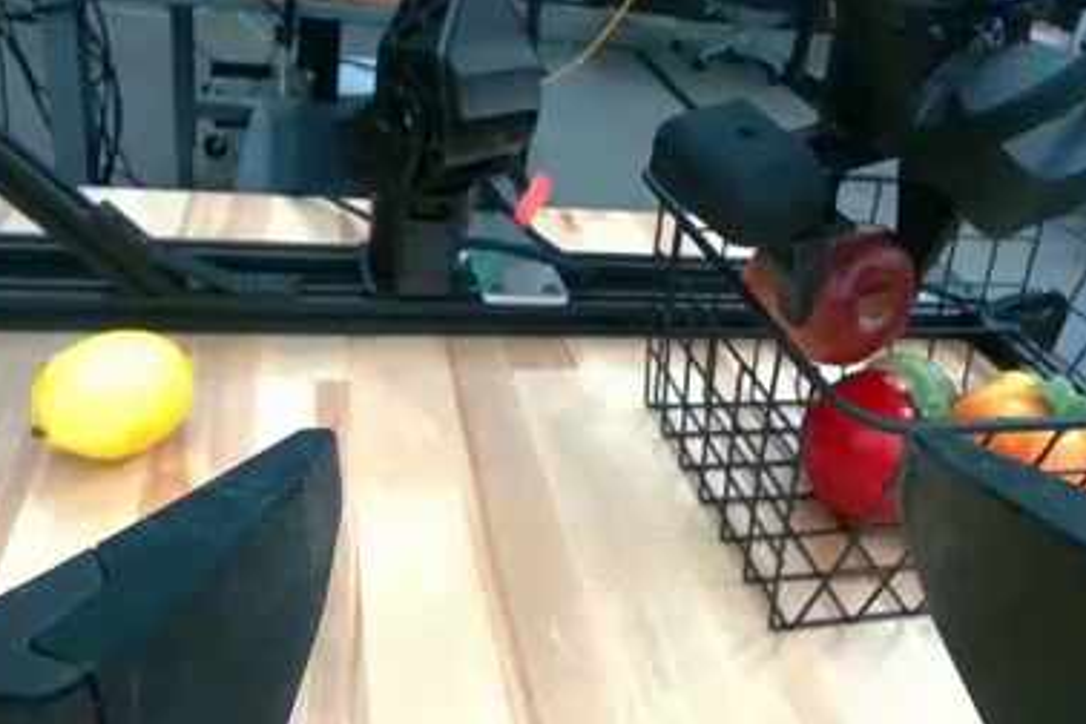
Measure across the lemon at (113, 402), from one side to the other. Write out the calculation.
Physical size ≈ 5.3 cm
Edge pixels: (113, 331), (113, 458)
Size in the image = 458 - 331 = 127 px
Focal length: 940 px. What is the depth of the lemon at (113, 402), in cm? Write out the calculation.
Distance = focal length × physical size / size in the image = 940 × 5.3 / 127 = 39.2 cm
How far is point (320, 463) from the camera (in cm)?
9.7
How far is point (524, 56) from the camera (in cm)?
46.9
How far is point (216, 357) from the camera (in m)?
0.479
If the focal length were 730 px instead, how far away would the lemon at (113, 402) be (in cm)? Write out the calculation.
Distance = focal length × physical size / size in the image = 730 × 5.3 / 127 = 30.5 cm
